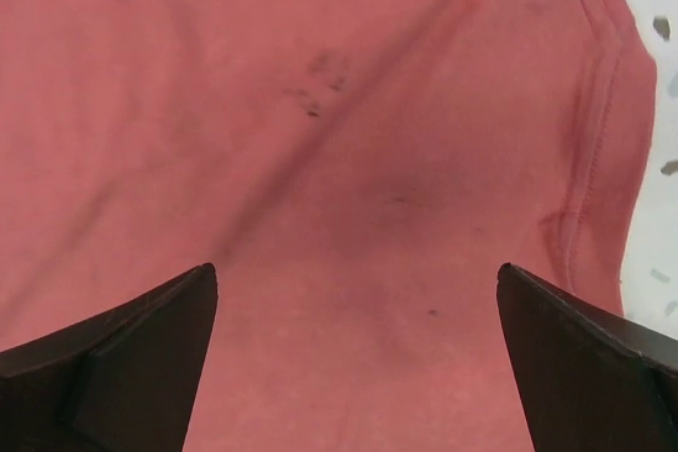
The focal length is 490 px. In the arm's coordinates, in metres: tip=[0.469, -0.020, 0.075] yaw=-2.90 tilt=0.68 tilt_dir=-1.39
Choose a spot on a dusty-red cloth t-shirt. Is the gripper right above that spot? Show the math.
Dusty-red cloth t-shirt: at (359, 111)
Where the gripper would land: (350, 232)
Error right in the picture ~ 0.003 m
Error up in the picture ~ 0.052 m
Picture right, in the arm's axes = (cos(yaw), sin(yaw)) = (cos(-2.90), sin(-2.90)) = (-0.971, -0.239)
Picture up, in the arm's axes = (-sin(yaw), cos(yaw)) = (0.239, -0.971)
Move = error right * picture right + error up * picture up = 0.003 * (-0.971, -0.239) + 0.052 * (0.239, -0.971) = (0.010, -0.051) m
Target = tip + move = (0.469, -0.020) + (0.010, -0.051) = (0.479, -0.071) m
Length of the move = sqrt(0.010**2 + (-0.051)**2) = 0.052 m
Lined up (within 0.02 m)? 0.052 >= 0.02, so no
